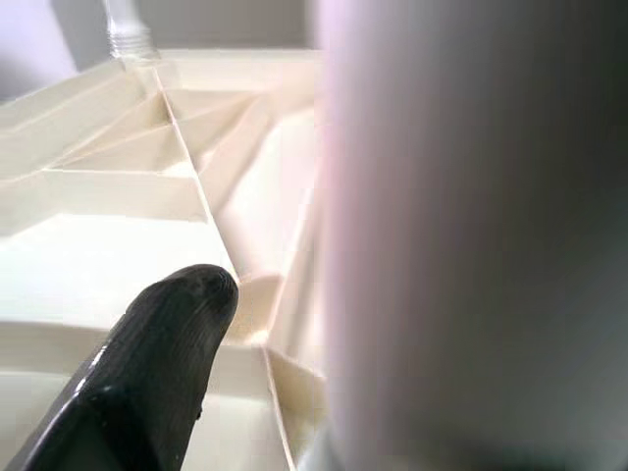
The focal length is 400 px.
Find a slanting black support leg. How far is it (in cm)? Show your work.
Location: (153, 368)
Endpoints: (93, 354), (193, 426)
Size in the image = √((193 − 93)² + (426 − 354)²) = 123 px
Real size ≈ 2.0 cm
Depth = focal length × real size ÷ size in the image = 400 × 2.0 ÷ 123 = 6.5 cm
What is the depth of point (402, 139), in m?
0.05
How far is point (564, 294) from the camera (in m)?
0.04
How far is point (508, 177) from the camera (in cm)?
4.0
